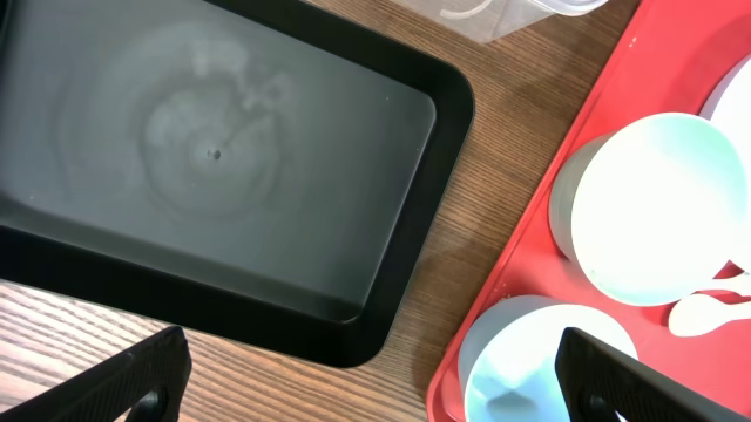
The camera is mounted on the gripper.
Please report the left/right offset of the white cup seen at [650, 194] from the gripper.
Options: right 19.9 centimetres | left 19.9 centimetres
right 19.9 centimetres
Please report the left/right offset of the spoon seen at [699, 312] from the gripper.
Options: right 25.2 centimetres | left 25.2 centimetres
right 25.2 centimetres
Please report the left/right offset of the red tray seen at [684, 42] from the gripper.
Options: left 21.5 centimetres | right 21.5 centimetres
right 21.5 centimetres
How far away from the viewer does the white cup seen at [650, 194] sit?
Options: 104.9 centimetres | 42.7 centimetres | 67.0 centimetres | 27.3 centimetres
27.3 centimetres
Is the red tray higher or lower than the gripper's aim point in the wrist camera, and by what distance?
Options: up 6.3 centimetres | down 6.3 centimetres
up 6.3 centimetres
